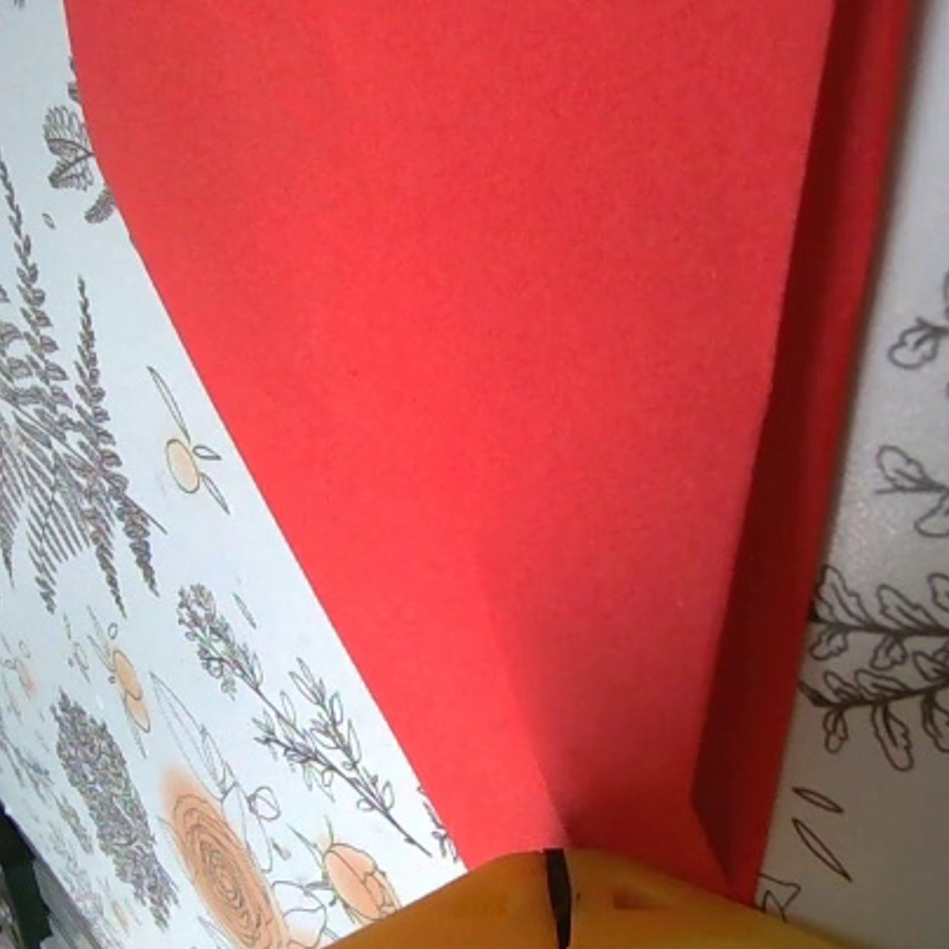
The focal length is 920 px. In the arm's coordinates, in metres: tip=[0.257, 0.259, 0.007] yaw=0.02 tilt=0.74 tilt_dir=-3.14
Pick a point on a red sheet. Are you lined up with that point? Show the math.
Red sheet: at (466, 236)
Going straight down, the gripper lands at: (580, 888)
Error right in the image ≈ -0.010 m
Error up in the image ≈ 0.064 m
Image right, in the arm's axes = (cos(yaw), sin(yaw)) = (cos(0.02), sin(0.02)) = (1.000, 0.020)
Image up, in the arm's axes = (-sin(yaw), cos(yaw)) = (-0.020, 1.000)
Move = error right × image right + error up × image up = -0.010 × (1.000, 0.020) + 0.064 × (-0.020, 1.000) = (-0.011, 0.064) m
Goal = tip + move = (0.257, 0.259) + (-0.011, 0.064) = (0.246, 0.323) m
Distance to move = √((-0.011)² + 0.064²) = 0.065 m
Lined up (within 0.02 m)? 0.065 ≥ 0.02, so no
